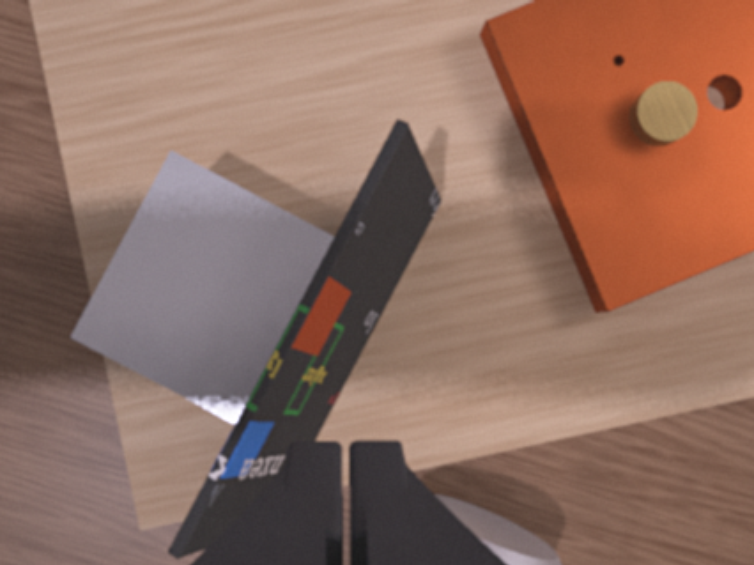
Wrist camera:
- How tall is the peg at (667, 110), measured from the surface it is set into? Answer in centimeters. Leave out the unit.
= 0.9
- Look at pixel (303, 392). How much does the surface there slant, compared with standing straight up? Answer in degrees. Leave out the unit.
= 18
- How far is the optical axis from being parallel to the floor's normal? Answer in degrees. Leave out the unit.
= 4
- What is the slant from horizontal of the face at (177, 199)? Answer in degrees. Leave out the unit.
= 0
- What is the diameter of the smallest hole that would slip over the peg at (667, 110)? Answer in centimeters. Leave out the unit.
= 2.6
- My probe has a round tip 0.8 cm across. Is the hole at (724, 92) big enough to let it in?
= yes
